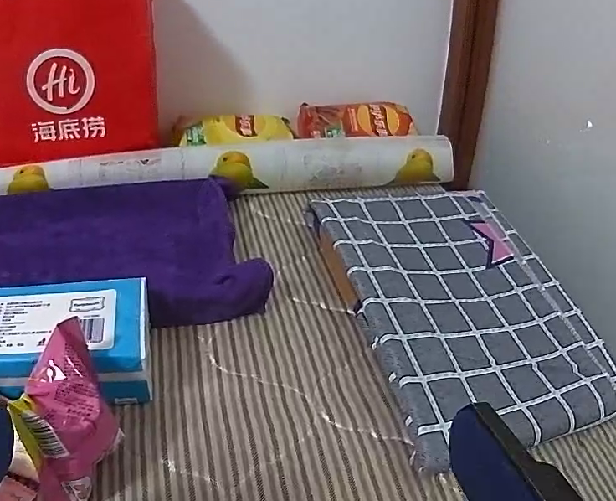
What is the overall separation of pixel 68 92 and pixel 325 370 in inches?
17.05

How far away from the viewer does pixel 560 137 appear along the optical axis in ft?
2.036

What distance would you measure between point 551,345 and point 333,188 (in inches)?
13.48

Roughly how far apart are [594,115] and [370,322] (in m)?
0.397

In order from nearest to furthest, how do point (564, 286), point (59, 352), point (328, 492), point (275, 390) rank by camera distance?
point (59, 352) → point (328, 492) → point (275, 390) → point (564, 286)

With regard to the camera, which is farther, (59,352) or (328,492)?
(328,492)

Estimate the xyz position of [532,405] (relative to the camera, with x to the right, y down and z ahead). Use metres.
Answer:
(0.184, 0.122, 0.374)

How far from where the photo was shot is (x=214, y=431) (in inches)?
14.27

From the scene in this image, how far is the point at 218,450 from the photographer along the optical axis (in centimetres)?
34.9

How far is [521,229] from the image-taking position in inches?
28.66

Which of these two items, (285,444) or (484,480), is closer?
(484,480)

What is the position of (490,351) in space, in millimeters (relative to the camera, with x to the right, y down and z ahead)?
(161, 86, 423)

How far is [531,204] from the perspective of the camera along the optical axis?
2.295 feet

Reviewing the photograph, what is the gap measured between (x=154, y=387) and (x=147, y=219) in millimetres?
236

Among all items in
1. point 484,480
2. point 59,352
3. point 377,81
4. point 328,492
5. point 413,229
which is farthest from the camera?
point 377,81

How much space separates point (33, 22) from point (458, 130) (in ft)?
2.146

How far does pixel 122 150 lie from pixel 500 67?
0.563m

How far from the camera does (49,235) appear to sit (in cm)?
53.5

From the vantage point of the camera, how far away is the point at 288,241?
0.575m

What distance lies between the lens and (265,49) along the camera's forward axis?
707 mm

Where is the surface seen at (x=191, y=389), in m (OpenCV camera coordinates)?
(-0.091, 0.112, 0.393)

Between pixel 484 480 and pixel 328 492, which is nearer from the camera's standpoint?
pixel 484 480

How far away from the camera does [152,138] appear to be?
2.012ft
